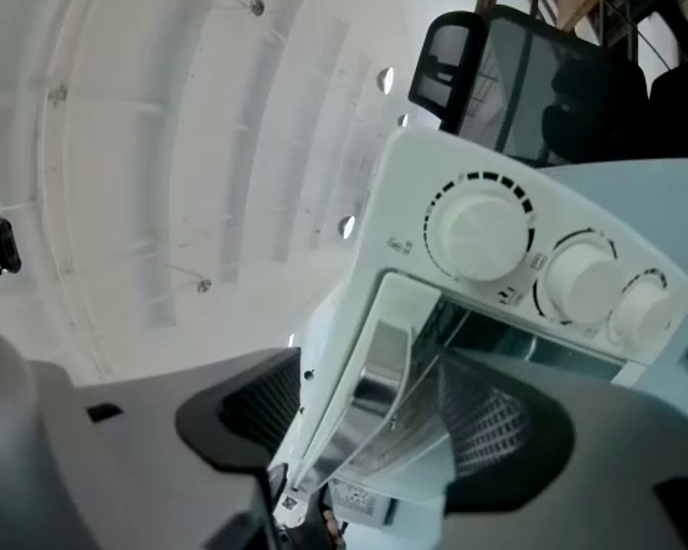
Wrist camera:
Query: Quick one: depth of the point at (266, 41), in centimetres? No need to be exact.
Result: 201 centimetres
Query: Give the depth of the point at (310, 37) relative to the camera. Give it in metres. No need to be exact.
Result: 2.44 metres
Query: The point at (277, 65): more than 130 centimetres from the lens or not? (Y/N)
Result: Y
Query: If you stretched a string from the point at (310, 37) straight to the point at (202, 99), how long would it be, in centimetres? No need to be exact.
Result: 227 centimetres
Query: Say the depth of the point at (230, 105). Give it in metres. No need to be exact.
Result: 2.24 metres
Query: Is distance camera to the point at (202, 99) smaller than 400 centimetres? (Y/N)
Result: Y
